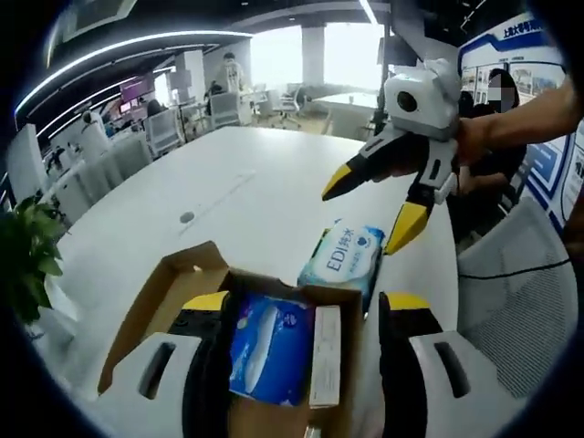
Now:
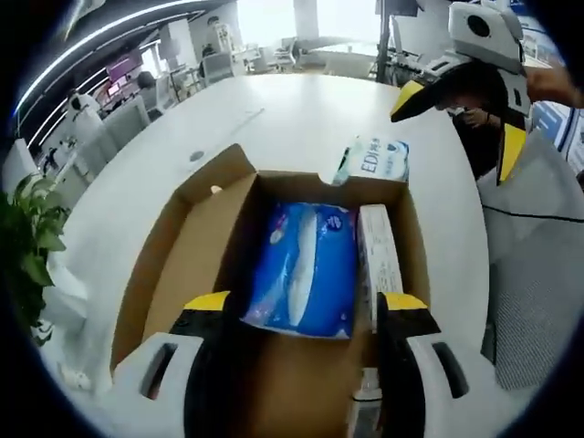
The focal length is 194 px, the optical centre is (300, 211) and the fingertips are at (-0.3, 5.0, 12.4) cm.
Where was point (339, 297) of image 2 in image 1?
[288, 376]
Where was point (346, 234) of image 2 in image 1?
[299, 330]
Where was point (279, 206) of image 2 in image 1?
[248, 296]
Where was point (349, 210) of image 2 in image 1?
[308, 306]
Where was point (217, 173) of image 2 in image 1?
[196, 259]
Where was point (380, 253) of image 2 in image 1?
[324, 351]
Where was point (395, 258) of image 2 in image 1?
[338, 357]
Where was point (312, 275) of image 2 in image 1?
[265, 360]
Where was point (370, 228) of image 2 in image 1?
[321, 329]
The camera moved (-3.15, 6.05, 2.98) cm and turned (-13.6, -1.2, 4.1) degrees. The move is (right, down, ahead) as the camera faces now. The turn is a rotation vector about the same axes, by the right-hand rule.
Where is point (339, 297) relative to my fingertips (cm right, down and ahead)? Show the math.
Match in image 1: (288, 376)
Lens distortion: too large to triangulate
Estimated depth: about 14.3 cm
Right of the camera: about 3.2 cm
Down from the camera: about 6.8 cm
Offset = (right, down, depth) - fingertips = (3.2, 6.8, 14.3) - (-0.3, 5.0, 12.4) = (3.5, 1.8, 1.9) cm
If I closed now, would that point be between the fingertips? no
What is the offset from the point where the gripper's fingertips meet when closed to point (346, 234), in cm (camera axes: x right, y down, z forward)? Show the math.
Match in image 1: (299, 330)
Lens distortion: too large to triangulate
Estimated depth: about 17.4 cm
Right of the camera = (x - centre x) * depth / focal length = (346 - 300) * 17.4 / 194 = 4.1 cm
Down from the camera = (y - centre y) * depth / focal length = (234 - 211) * 17.4 / 194 = 2.1 cm
Offset = (right, down, depth) - fingertips = (4.1, 2.1, 17.4) - (-0.3, 5.0, 12.4) = (4.4, -2.9, 5.0) cm
If I closed now, would that point be between the fingertips? no
